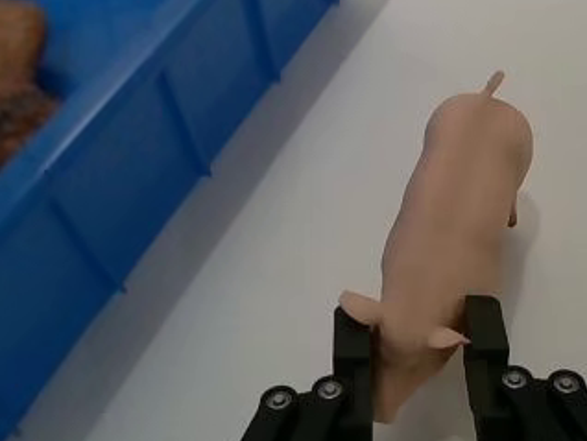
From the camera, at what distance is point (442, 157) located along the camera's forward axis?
0.18 m

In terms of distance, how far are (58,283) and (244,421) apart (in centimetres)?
6.2

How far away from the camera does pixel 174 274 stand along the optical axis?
23.5 cm

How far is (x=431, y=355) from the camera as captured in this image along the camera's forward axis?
0.17m

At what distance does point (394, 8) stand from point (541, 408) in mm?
191

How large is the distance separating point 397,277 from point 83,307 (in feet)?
0.32

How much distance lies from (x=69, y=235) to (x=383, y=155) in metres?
0.10

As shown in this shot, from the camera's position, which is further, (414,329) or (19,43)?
(19,43)

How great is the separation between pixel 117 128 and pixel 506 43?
153 mm

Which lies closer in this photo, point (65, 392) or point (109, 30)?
point (65, 392)

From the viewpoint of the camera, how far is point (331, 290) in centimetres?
22.5

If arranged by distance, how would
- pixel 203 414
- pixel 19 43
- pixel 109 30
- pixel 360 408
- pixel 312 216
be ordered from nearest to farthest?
1. pixel 360 408
2. pixel 203 414
3. pixel 312 216
4. pixel 19 43
5. pixel 109 30

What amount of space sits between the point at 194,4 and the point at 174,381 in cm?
10.6

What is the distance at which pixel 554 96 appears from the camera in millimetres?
252

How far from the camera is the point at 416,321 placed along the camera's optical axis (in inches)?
6.72

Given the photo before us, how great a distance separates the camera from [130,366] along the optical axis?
0.22m

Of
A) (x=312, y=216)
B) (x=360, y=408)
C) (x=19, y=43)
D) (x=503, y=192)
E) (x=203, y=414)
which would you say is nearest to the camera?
(x=360, y=408)

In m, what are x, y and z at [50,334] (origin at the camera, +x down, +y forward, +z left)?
(0.030, 0.213, 0.065)

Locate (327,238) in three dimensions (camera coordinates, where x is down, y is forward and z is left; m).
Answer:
(0.006, 0.234, -0.011)

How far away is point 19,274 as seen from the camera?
0.19 metres

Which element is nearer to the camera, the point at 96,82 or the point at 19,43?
the point at 96,82

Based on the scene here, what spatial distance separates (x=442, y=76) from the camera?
26.4cm

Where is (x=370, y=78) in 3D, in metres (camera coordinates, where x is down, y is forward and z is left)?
(-0.053, 0.268, -0.029)
